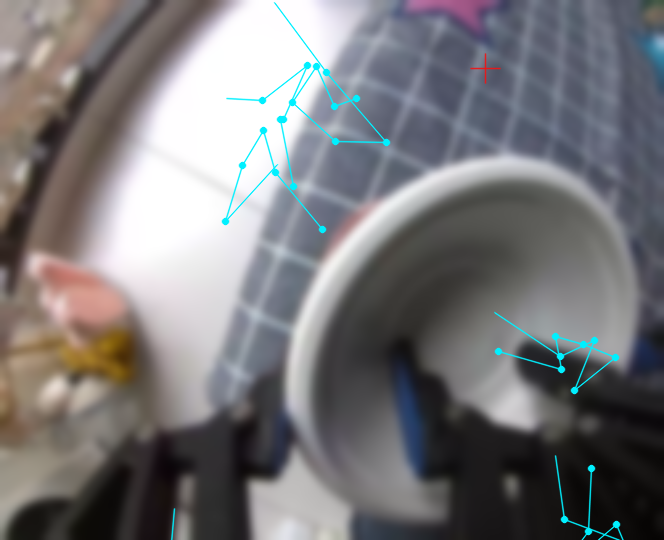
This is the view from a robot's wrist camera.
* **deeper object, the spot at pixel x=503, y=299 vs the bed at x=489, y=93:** The bed at x=489, y=93.
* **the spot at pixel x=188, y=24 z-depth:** 0.771m.
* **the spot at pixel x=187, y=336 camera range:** 0.761m.
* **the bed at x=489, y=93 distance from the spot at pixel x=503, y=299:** 0.170m.
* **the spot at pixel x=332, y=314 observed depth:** 0.086m.
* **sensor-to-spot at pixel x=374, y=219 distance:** 0.084m.
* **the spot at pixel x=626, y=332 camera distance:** 0.090m.
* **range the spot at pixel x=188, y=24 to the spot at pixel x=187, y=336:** 0.998m.
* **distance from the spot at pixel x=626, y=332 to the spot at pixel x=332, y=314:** 0.123m.
